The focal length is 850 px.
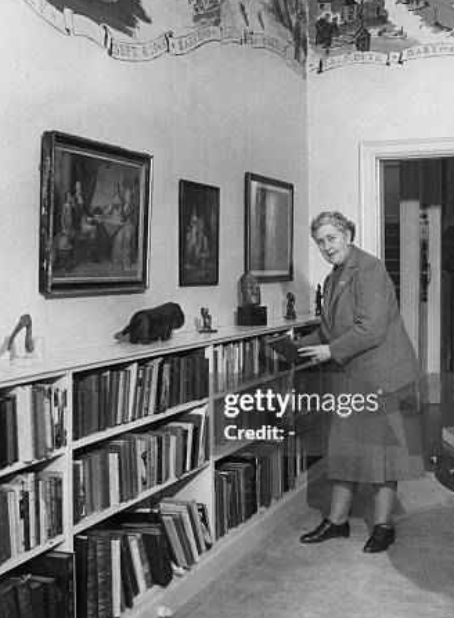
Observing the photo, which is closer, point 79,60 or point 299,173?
point 79,60

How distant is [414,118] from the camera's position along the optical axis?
6.69 metres

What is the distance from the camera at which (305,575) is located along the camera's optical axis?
15.1ft

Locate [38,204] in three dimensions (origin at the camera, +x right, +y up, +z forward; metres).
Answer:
(-0.82, 0.46, 3.72)

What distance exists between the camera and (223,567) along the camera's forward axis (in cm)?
469

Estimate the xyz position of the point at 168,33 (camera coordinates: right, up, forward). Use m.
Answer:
(-0.33, 1.56, 4.77)

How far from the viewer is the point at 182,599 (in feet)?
13.8

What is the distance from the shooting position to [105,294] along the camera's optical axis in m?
4.21

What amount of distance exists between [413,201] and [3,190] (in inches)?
254

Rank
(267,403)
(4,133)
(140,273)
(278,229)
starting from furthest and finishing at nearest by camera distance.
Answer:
(278,229)
(267,403)
(140,273)
(4,133)

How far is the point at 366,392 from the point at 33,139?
94.9 inches

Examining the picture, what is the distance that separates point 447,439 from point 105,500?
147 centimetres

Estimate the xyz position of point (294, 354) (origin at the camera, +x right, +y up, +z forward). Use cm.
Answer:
(38, -25, 484)

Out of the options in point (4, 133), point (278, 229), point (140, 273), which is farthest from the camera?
point (278, 229)

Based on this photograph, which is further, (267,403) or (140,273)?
(267,403)

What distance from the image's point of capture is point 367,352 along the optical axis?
4.92 metres

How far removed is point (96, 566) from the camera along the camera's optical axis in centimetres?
350

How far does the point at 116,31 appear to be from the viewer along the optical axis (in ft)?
14.0

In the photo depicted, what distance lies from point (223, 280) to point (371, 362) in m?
1.15

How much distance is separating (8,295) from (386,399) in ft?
7.73

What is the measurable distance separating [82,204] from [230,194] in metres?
1.77

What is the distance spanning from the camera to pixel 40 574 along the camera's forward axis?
326 cm
